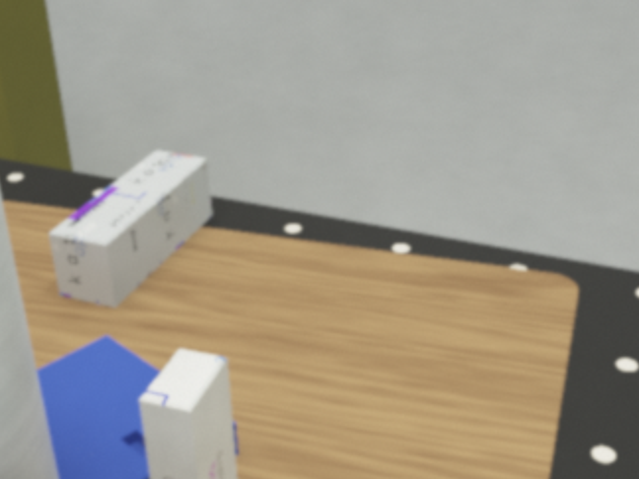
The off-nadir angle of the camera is 61 degrees.
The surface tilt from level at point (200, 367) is 1 degree.
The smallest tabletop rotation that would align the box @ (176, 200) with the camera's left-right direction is 68 degrees.
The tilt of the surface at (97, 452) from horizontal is 0 degrees.
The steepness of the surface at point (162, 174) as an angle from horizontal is 0 degrees.
